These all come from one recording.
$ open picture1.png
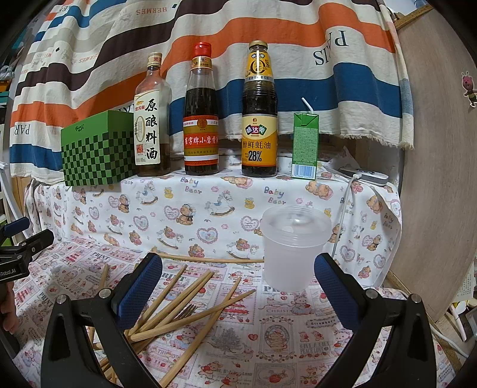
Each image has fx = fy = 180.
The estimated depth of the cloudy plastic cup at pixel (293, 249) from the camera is 20.1 centimetres.
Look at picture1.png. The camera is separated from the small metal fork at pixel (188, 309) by 20.0 centimetres.
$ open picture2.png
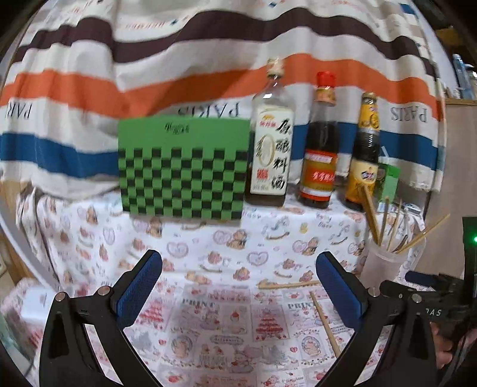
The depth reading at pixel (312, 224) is 28.4 centimetres.
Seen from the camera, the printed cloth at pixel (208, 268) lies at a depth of 29.4 centimetres.
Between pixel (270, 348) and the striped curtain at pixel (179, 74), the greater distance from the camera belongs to the striped curtain at pixel (179, 74).
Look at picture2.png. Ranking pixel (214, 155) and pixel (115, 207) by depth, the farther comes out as pixel (115, 207).
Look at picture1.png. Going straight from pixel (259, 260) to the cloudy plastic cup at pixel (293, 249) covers 12.3 centimetres.
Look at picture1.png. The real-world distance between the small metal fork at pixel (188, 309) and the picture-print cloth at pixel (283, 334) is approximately 12.2 centimetres.
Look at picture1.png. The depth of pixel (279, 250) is 21.2 centimetres.
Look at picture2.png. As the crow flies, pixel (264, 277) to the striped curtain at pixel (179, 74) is 38.0 centimetres.
